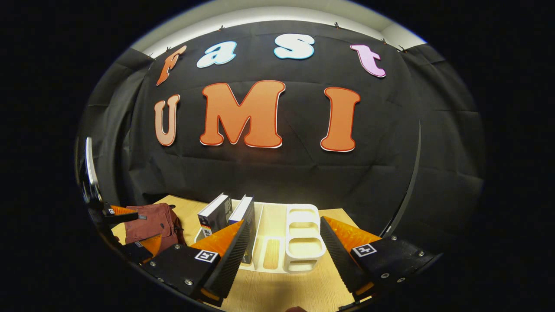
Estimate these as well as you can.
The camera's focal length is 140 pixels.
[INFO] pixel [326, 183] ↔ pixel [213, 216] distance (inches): 18.2
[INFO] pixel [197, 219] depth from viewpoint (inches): 20.6
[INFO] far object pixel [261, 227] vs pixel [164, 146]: pixel [164, 146]
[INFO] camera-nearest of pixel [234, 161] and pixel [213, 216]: pixel [213, 216]
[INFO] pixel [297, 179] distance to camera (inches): 22.3
